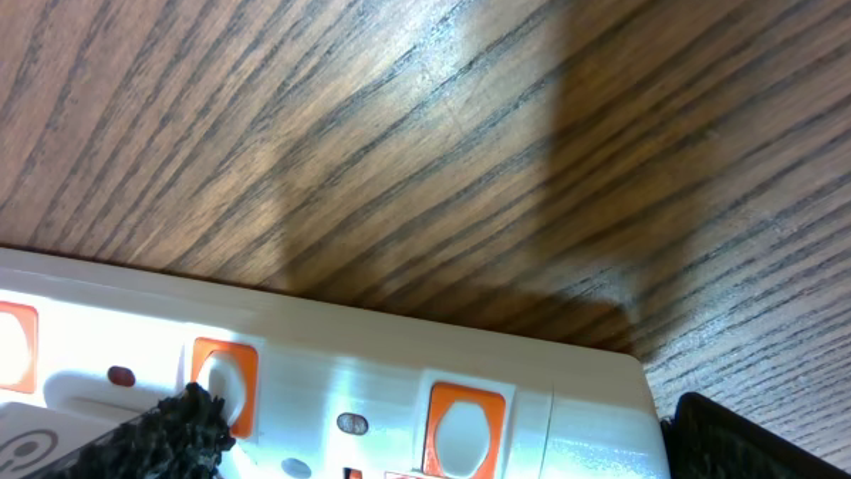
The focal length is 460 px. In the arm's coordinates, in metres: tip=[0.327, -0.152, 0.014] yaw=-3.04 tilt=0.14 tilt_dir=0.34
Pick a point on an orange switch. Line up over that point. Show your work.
Orange switch: pixel (465, 428)
Going straight down, the gripper lands at: (449, 415)
Error right in the picture ~ 0.003 m
Error up in the picture ~ 0.001 m
Picture right, in the arm's axes = (cos(yaw), sin(yaw)) = (cos(-3.04), sin(-3.04)) = (-0.995, -0.101)
Picture up, in the arm's axes = (-sin(yaw), cos(yaw)) = (0.101, -0.995)
Move = error right * picture right + error up * picture up = 0.003 * (-0.995, -0.101) + 0.001 * (0.101, -0.995) = (-0.003, -0.001) m
New position = tip + move = (0.327, -0.152) + (-0.003, -0.001) = (0.324, -0.153) m
Distance to move = sqrt((-0.003)**2 + (-0.001)**2) = 0.003 m
Lined up to begin with (within 0.02 m)? 0.003 < 0.02, so yes
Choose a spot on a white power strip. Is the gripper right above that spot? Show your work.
White power strip: pixel (328, 370)
Going straight down, the gripper lands at: (449, 415)
Error right in the picture ~ -0.025 m
Error up in the picture ~ 0.010 m
Picture right, in the arm's axes = (cos(yaw), sin(yaw)) = (cos(-3.04), sin(-3.04)) = (-0.995, -0.101)
Picture up, in the arm's axes = (-sin(yaw), cos(yaw)) = (0.101, -0.995)
Move = error right * picture right + error up * picture up = -0.025 * (-0.995, -0.101) + 0.010 * (0.101, -0.995) = (0.026, -0.007) m
New position = tip + move = (0.327, -0.152) + (0.026, -0.007) = (0.353, -0.159) m
Distance to move = sqrt(0.026**2 + (-0.007)**2) = 0.027 m
Lined up (within 0.02 m)? 0.027 >= 0.02, so no
